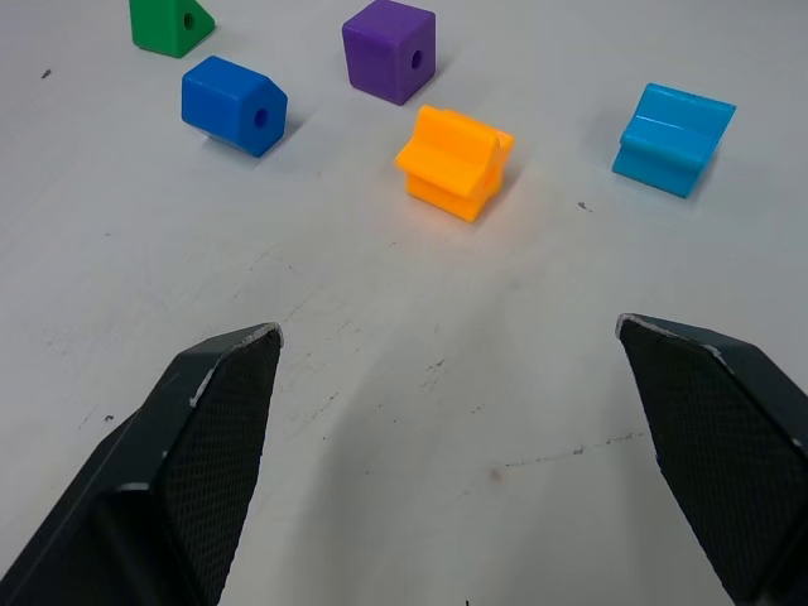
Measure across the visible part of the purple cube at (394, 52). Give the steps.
Actual size ≈ 3.9 cm
Edge pixels: (346, 52), (434, 52)
Apparent size = 434 − 346 = 88 px
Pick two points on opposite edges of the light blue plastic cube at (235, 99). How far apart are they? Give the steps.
Actual size ≈ 2.8 cm
Edge pixels: (217, 138), (249, 71)
Apparent size = √((249 − 217)² + (138 − 71)²) = 74 px
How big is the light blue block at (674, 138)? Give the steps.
Actual size ≈ 3.0 cm
Edge pixels: (632, 117), (711, 157)
Apparent size = √((711 − 632)² + (157 − 117)²) = 89 px
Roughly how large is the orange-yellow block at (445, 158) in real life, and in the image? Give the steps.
Actual size ≈ 3.5 cm
Edge pixels: (409, 141), (500, 183)
Apparent size = √((500 − 409)² + (183 − 141)²) = 100 px
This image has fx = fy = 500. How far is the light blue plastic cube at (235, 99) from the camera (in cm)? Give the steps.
Distance from the camera = focal length × actual size ÷ apparent size = 500 × 2.8 ÷ 74 = 18.9 cm
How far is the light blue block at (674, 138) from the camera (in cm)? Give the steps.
Distance from the camera = focal length × actual size ÷ apparent size = 500 × 3.0 ÷ 89 = 16.9 cm
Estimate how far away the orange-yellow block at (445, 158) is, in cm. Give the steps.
Distance from the camera = focal length × actual size ÷ apparent size = 500 × 3.5 ÷ 100 = 17.5 cm
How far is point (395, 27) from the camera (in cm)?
19.9
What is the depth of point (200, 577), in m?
0.06
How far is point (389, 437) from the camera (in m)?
0.14
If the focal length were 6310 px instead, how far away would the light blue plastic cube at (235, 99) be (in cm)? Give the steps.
Distance from the camera = focal length × actual size ÷ apparent size = 6310 × 2.8 ÷ 74 = 238.8 cm
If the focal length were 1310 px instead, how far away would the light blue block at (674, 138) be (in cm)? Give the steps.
Distance from the camera = focal length × actual size ÷ apparent size = 1310 × 3.0 ÷ 89 = 44.2 cm
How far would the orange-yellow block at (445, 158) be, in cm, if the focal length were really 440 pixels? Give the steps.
Distance from the camera = focal length × actual size ÷ apparent size = 440 × 3.5 ÷ 100 = 15.4 cm
